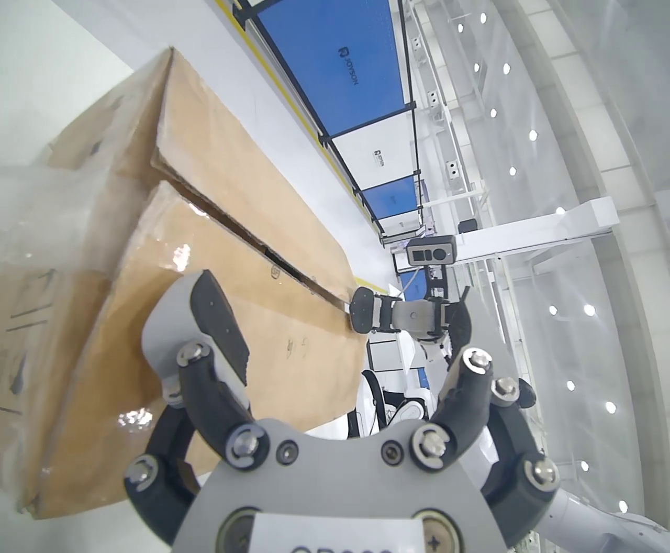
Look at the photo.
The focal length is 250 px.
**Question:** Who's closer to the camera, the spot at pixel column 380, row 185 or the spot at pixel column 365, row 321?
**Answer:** The spot at pixel column 365, row 321.

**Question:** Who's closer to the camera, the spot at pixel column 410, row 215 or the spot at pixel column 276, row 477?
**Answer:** The spot at pixel column 276, row 477.

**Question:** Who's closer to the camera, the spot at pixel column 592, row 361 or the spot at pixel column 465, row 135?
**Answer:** The spot at pixel column 592, row 361.

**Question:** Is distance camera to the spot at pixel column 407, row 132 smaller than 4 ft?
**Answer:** No.

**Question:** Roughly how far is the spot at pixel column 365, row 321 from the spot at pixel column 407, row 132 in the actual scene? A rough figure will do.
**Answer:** 11 ft.

